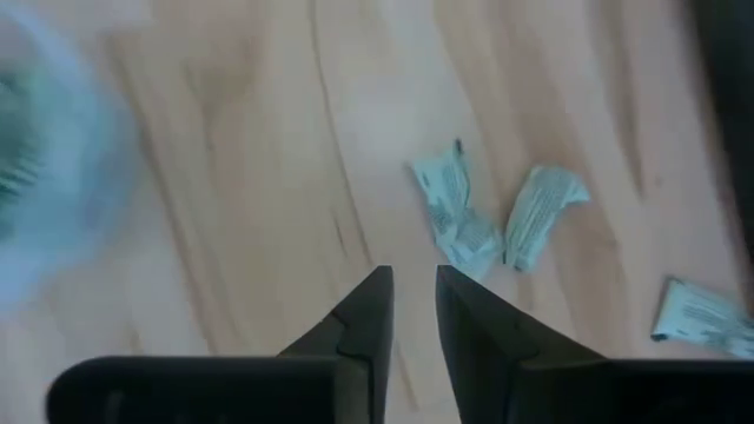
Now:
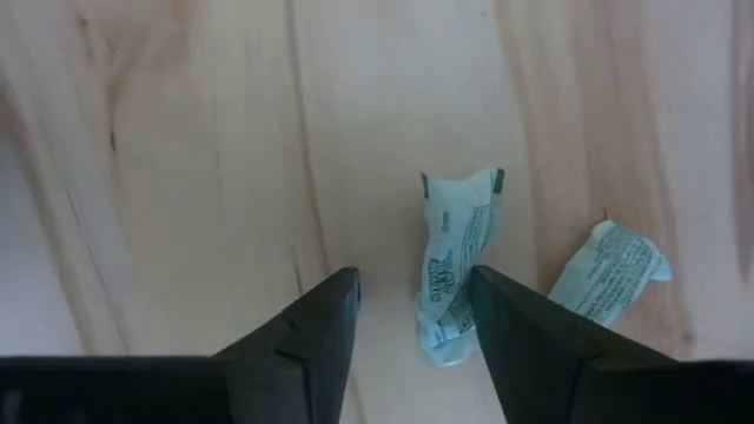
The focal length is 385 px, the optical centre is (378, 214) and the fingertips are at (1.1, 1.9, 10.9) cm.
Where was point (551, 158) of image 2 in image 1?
[492, 127]
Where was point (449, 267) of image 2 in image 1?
[443, 209]
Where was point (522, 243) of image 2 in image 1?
[484, 183]
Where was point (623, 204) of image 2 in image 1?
[546, 148]
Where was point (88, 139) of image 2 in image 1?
[194, 149]
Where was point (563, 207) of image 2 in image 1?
[506, 156]
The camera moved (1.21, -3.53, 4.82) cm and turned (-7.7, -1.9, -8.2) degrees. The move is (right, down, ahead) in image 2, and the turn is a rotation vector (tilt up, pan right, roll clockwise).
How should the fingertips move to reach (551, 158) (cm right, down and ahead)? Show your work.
Match in image 1: (492, 127)
Lens distortion: small
With the camera's turn undone = (492, 127) rotated by (7.7, 1.9, 8.2) degrees = (526, 89)
Parallax in y = 89 - 158 = -69 px
Pixels from centre = 89 - 214 = -125 px
Depth = (focal length * move down - pixels from centre * move ahead) / parallax = (385 * (-3.53) - (-125) * 4.82) / (-69) = (-1359.05 - (-602.5)) / (-69) = -756.55 / (-69) = 11.0 cm
Right of the camera = (x - centre x) * depth / focal length = (551 - 378) * 11.0 / 385 = 4.9 cm
Down from the camera = (y - centre y) * depth / focal length = (158 - 214) * 11.0 / 385 = -1.6 cm
Offset = (right, down, depth) - fingertips = (4.9, -1.6, 11.0) - (1.1, 1.9, 10.9) = (3.8, -3.5, 0.1) cm
Between the fingers? no
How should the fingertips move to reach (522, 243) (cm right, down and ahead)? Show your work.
Match in image 1: (484, 183)
Lens distortion: small
With the camera's turn undone = (484, 183) rotated by (7.7, 1.9, 8.2) degrees = (507, 147)
Parallax in y = 147 - 243 = -96 px
Pixels from centre = 147 - 214 = -67 px
Depth = (focal length * move down - pixels from centre * move ahead) / parallax = (385 * (-3.53) - (-67) * 4.82) / (-96) = (-1359.05 - (-322.94)) / (-96) = -1036.11 / (-96) = 10.8 cm
Right of the camera = (x - centre x) * depth / focal length = (522 - 378) * 10.8 / 385 = 4.0 cm
Down from the camera = (y - centre y) * depth / focal length = (243 - 214) * 10.8 / 385 = 0.8 cm
Offset = (right, down, depth) - fingertips = (4.0, 0.8, 10.8) - (1.1, 1.9, 10.9) = (2.9, -1.1, -0.1) cm
Between the fingers? maybe
